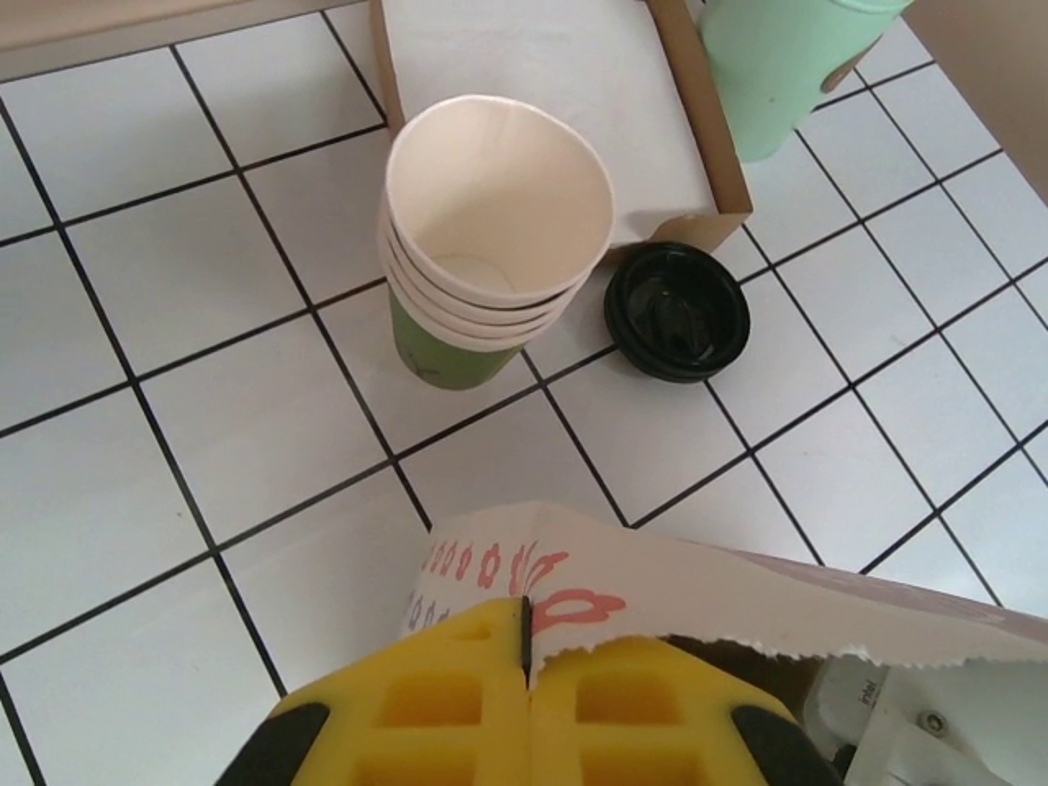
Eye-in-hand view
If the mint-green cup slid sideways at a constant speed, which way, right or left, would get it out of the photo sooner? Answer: Right.
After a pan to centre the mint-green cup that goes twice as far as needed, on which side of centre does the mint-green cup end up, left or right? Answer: Left.
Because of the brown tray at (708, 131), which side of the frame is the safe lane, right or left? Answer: Left.
